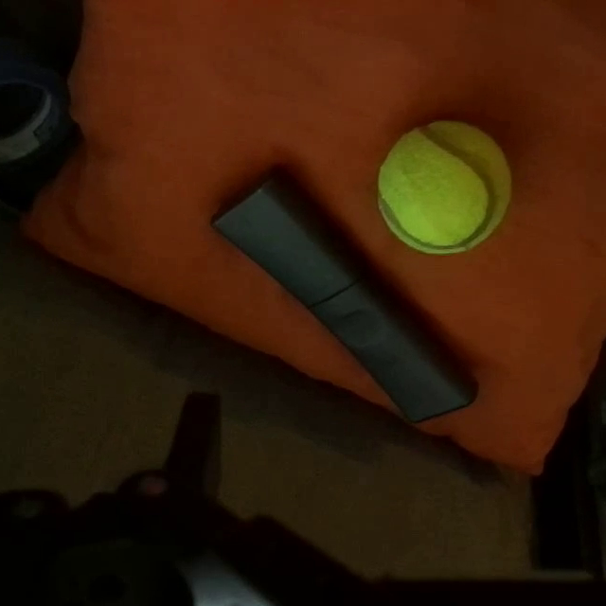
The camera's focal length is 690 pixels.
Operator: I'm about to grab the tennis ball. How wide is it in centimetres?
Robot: 6.1 centimetres
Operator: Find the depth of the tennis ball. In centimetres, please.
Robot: 31.2 centimetres
